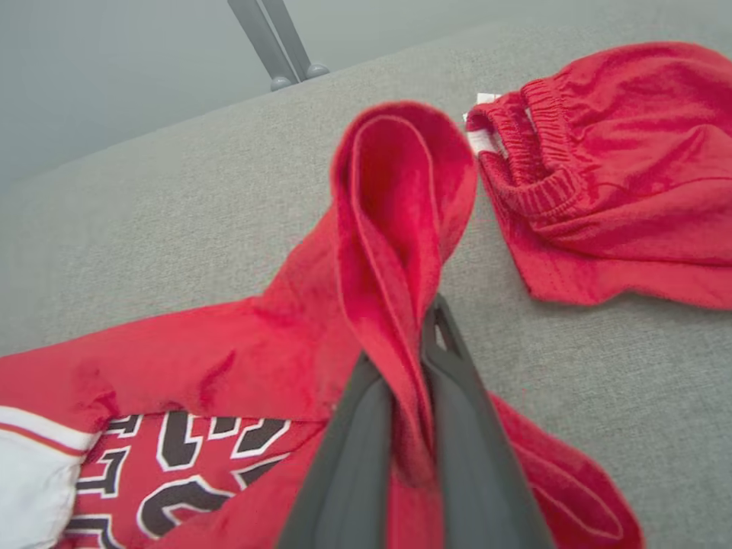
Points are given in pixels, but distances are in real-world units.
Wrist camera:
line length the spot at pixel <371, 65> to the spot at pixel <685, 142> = 27.4 centimeters
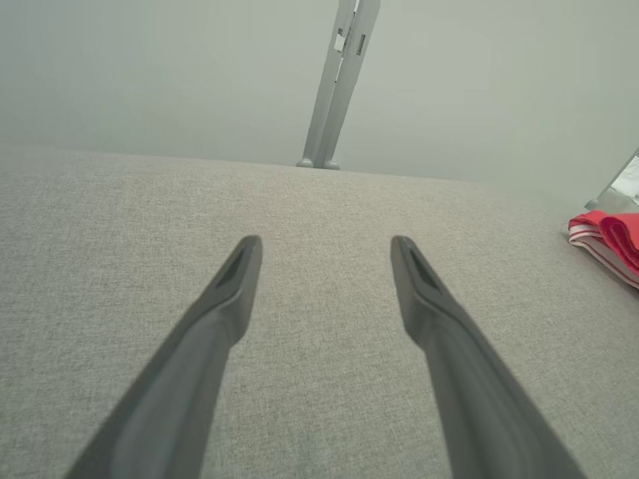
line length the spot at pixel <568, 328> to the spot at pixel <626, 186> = 259.1 centimeters
